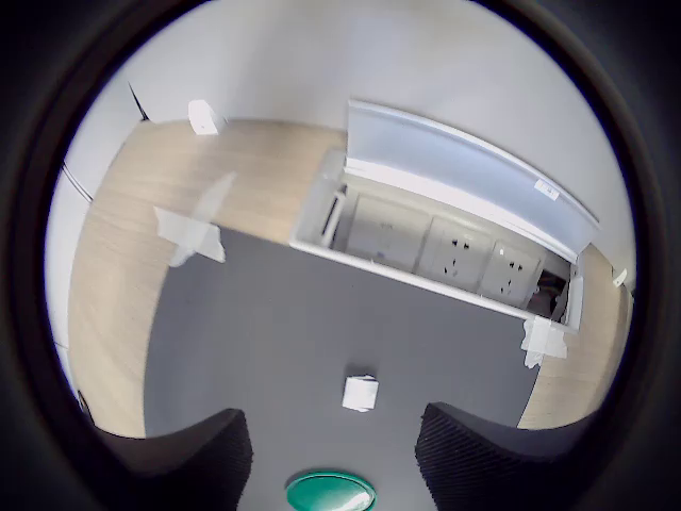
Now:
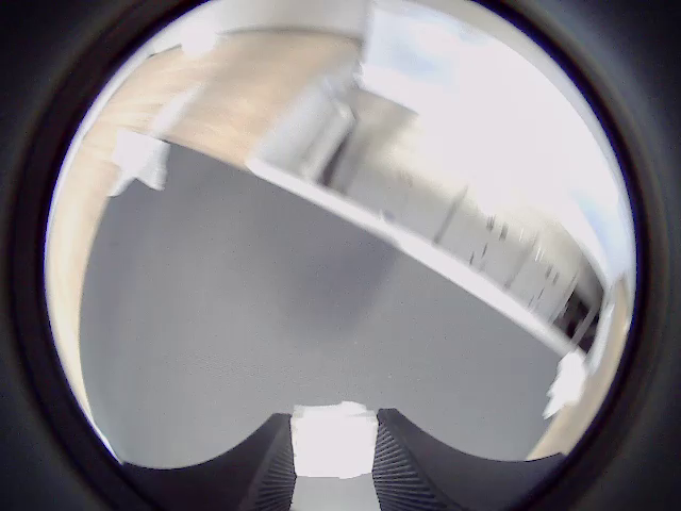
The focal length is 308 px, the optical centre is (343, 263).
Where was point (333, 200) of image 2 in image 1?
[345, 257]
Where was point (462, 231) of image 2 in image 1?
[435, 252]
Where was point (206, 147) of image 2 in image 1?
[256, 230]
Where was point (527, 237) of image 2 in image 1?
[487, 242]
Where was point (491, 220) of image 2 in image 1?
[455, 237]
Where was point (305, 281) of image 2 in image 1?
[339, 303]
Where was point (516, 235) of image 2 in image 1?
[478, 242]
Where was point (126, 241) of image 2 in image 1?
[204, 299]
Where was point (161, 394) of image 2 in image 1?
[250, 396]
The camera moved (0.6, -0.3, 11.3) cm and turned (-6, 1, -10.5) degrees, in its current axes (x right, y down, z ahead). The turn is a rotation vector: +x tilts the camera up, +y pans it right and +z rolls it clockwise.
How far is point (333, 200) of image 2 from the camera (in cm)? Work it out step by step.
In image 1: (345, 257)
Lens distortion: small
Corrected for the turn = (345, 257) rotated by (6, -1, 10.5) degrees = (344, 225)
Disparity in y = 225 − 200 = 25 px
Pixels from centre = 225 − 263 = -38 px
Depth = (focal length × move down − pixels from centre × move ahead) / disparity = (308 × (-0.3) − (-38) × 11.3) / 25 = (-92.4 − (-429.4)) / 25 = 337 / 25 = 13.5 cm
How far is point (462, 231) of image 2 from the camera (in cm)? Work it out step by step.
In image 1: (435, 252)
Lens distortion: too large to triangulate
Estimated depth ≈ 24.8 cm
